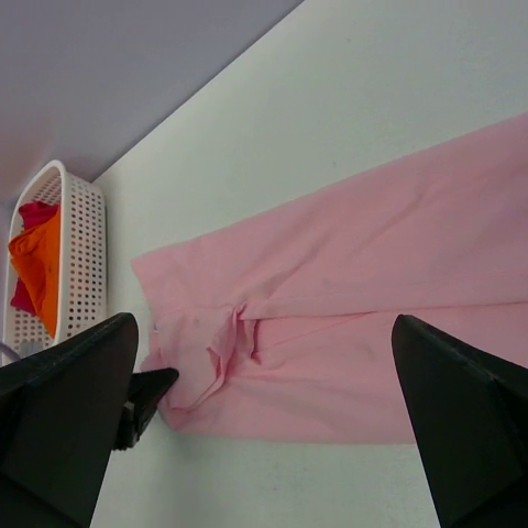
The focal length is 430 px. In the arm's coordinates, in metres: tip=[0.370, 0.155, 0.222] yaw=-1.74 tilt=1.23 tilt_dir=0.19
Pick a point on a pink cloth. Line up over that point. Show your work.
Pink cloth: pixel (483, 235)
Spot straight below the gripper: (480, 336)
Offset right in the picture ≈ 0.008 m
Offset up in the picture ≈ 0.071 m
Picture right, in the arm's axes = (cos(yaw), sin(yaw)) = (cos(-1.74), sin(-1.74)) = (-0.168, -0.986)
Picture up, in the arm's axes = (-sin(yaw), cos(yaw)) = (0.986, -0.168)
Move = offset right · picture right + offset up · picture up = 0.008 · (-0.168, -0.986) + 0.071 · (0.986, -0.168) = (0.069, -0.020) m
Target = tip + move = (0.370, 0.155) + (0.069, -0.020) = (0.439, 0.135) m
Distance to move = √(0.069² + (-0.020)²) = 0.072 m
Already lined up (within 0.02 m)? 0.072 ≥ 0.02, so no
